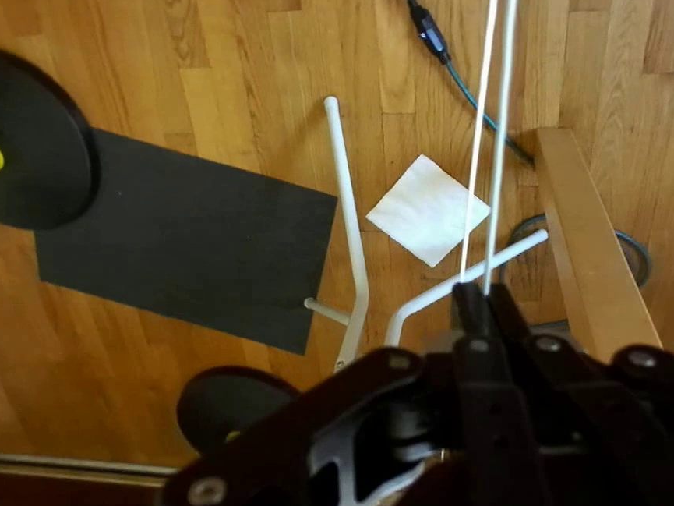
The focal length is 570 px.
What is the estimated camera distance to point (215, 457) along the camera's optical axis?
0.313 ft

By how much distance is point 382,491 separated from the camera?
116 millimetres

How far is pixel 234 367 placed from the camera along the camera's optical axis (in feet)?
4.409

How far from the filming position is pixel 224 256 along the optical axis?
118.5 cm

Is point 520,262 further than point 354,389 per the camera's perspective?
Yes

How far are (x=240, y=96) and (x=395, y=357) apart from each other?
3.093ft

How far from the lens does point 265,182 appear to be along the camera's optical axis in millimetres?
1074

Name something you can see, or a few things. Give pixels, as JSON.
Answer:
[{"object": "hanger", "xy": [501, 132]}]

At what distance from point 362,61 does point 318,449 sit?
88.9 cm

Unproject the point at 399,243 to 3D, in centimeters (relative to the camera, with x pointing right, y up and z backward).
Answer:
(11.9, 1.7, -107.3)

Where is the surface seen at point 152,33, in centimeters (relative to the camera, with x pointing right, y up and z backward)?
(-30.6, 36.6, -98.2)

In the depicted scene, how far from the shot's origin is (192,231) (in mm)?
1171

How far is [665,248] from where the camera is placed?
94.6 cm

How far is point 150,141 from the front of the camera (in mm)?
1089

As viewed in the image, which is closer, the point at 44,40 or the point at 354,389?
the point at 354,389

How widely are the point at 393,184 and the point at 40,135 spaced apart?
0.655 m

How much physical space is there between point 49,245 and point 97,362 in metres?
0.329

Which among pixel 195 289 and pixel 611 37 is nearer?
pixel 611 37
